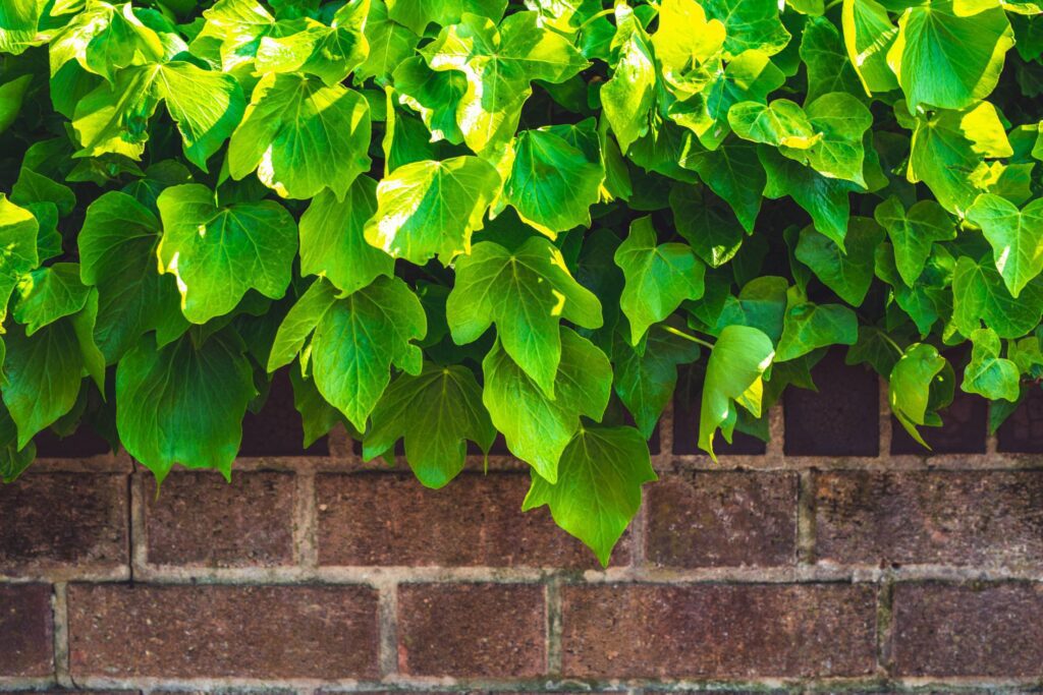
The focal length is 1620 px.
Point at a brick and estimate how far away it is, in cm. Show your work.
Position in the image: (719, 631)
Edge pixels: (562, 631), (875, 627)
Size in pixels = √((875 − 562)² + (631 − 627)²) = 313 px
Physical size ≈ 23.0 cm
Distance = focal length × physical size ÷ size in pixels = 1620 × 23.0 ÷ 313 = 119.0 cm
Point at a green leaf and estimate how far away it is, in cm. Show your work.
Position in the image: (500, 70)
Edge pixels: (456, 107), (550, 31)
Size in pixels = √((550 − 456)² + (107 − 31)²) = 121 px
Physical size ≈ 7.1 cm
Distance = focal length × physical size ÷ size in pixels = 1620 × 7.1 ÷ 121 = 95.1 cm
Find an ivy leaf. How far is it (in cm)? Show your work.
Position in the image: (126, 274)
Edge pixels: (110, 190), (136, 341)
Size in pixels = √((136 − 110)² + (341 − 190)²) = 153 px
Physical size ≈ 9.5 cm
Distance = focal length × physical size ÷ size in pixels = 1620 × 9.5 ÷ 153 = 100.6 cm
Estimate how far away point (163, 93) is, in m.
0.94
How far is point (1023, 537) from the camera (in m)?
1.18
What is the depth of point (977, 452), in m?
1.18
